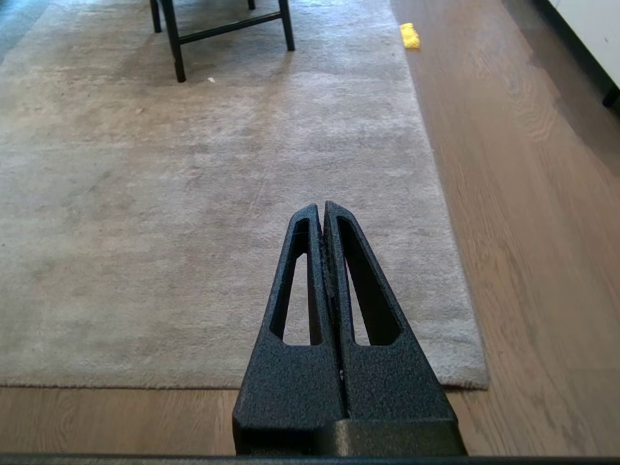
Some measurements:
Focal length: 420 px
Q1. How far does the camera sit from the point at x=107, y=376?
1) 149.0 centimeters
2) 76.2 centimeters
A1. 2

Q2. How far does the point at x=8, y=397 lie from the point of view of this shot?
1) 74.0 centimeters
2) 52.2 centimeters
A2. 1

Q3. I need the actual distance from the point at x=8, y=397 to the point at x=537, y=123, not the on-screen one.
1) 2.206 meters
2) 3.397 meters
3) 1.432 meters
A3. 3

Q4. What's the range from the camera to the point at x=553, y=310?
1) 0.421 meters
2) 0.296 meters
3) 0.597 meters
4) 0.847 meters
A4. 4

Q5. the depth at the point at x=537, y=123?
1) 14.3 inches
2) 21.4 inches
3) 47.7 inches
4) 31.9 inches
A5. 3

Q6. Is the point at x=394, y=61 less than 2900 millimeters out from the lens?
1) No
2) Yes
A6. 2

